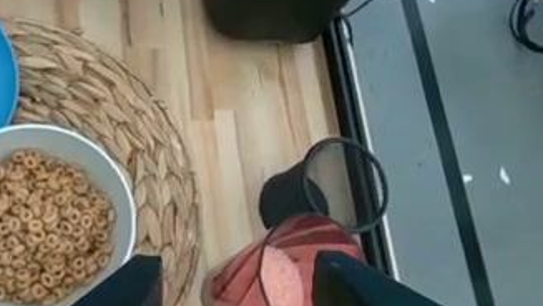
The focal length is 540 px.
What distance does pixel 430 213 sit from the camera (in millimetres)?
1782

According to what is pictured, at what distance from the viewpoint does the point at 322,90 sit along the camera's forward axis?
0.664 meters

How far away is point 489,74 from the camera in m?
2.127

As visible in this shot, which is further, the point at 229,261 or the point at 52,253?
the point at 229,261

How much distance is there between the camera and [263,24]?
595 millimetres

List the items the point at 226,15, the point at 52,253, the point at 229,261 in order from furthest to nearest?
the point at 226,15 → the point at 229,261 → the point at 52,253

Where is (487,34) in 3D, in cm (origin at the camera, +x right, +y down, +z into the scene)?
(80.8, -44.9, 220.3)

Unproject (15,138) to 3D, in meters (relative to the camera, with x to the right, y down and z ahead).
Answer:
(-0.202, -0.011, 0.403)

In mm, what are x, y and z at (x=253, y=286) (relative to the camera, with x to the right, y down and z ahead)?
(-14, 95, 381)

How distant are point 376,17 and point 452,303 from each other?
981 mm

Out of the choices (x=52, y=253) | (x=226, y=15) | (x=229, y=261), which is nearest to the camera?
(x=52, y=253)

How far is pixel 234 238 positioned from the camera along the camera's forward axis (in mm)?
546

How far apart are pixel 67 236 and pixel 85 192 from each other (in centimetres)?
4.3

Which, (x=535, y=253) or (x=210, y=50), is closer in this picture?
(x=210, y=50)

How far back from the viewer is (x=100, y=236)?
43.5cm

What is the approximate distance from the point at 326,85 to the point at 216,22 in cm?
15.4

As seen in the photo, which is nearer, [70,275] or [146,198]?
[70,275]

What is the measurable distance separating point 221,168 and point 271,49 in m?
0.170

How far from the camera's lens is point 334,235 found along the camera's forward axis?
16.60 inches

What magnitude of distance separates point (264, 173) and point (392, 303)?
1.658 feet

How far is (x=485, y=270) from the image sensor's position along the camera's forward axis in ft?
5.945

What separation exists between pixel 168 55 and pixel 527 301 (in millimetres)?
1679

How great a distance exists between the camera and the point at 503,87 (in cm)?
214.0
